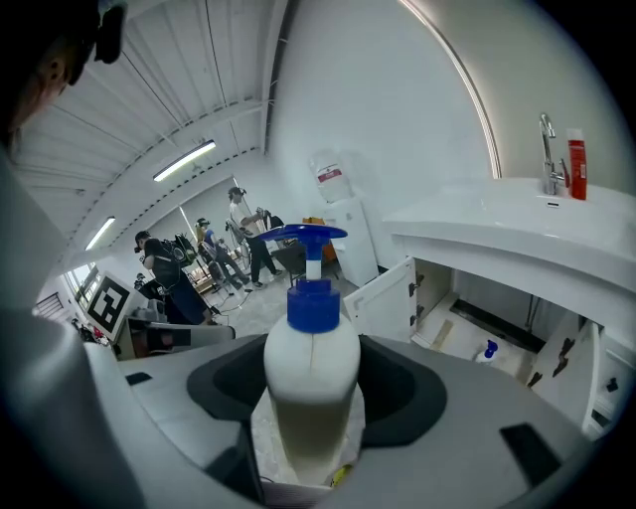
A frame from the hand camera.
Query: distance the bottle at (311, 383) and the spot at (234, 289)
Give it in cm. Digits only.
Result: 342.0
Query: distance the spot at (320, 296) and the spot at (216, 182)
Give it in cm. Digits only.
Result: 460.2
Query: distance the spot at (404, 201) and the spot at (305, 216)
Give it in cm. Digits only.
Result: 226.9
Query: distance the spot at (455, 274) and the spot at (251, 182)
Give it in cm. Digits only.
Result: 436.6
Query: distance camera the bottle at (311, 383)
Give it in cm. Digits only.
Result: 6.1
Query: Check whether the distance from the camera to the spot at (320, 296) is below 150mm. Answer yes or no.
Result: Yes
